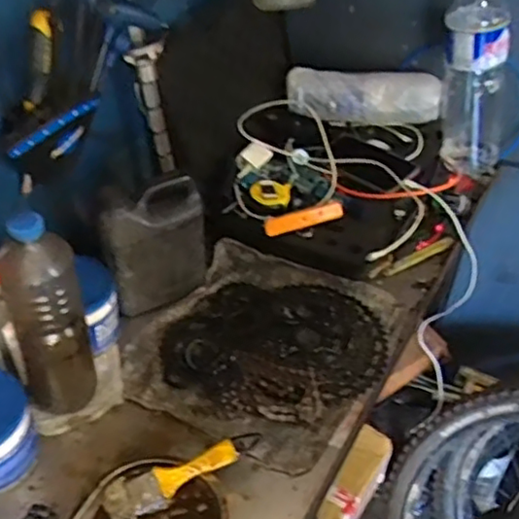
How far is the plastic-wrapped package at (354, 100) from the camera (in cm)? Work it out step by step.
Edge pixels: (286, 94), (440, 101)
Real size ≈ 25.5 cm
Size in the image = √((440 − 286)² + (101 − 94)²) = 154 px
Focal length ≈ 640 px
Distance from the camera = focal length × real size ÷ size in the image = 640 × 25.5 ÷ 154 = 106.0 cm
